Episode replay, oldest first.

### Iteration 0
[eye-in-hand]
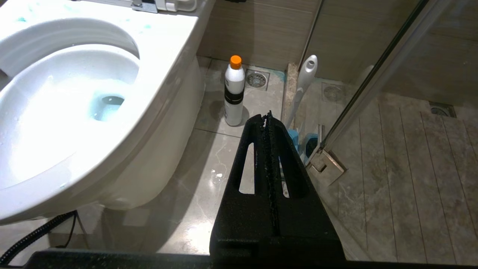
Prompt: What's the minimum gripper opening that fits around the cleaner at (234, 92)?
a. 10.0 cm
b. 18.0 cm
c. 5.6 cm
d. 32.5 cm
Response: c.


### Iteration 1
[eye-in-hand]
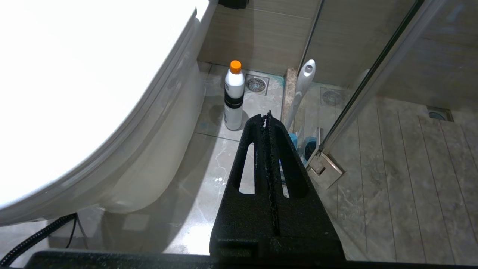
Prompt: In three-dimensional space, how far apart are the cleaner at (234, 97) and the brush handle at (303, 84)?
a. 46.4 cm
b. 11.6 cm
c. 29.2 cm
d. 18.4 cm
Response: c.

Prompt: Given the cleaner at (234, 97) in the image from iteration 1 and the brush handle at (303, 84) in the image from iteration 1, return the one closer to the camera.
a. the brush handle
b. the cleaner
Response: a.

